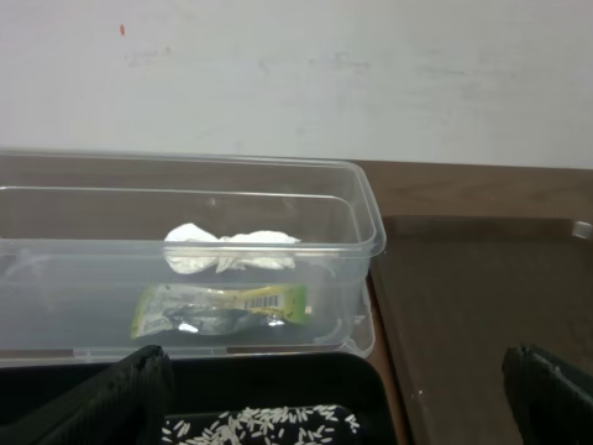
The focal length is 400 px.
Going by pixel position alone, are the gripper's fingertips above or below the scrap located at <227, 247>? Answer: below
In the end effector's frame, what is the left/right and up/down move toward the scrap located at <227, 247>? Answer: 6.6 centimetres to the left, 5.0 centimetres down
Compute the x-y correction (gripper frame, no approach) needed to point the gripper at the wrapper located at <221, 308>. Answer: 8.1 centimetres to the left, 10.7 centimetres down
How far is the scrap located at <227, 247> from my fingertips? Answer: approximately 16.5 centimetres
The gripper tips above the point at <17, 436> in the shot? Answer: yes
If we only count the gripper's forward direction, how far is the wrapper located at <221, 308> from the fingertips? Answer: approximately 15.8 centimetres
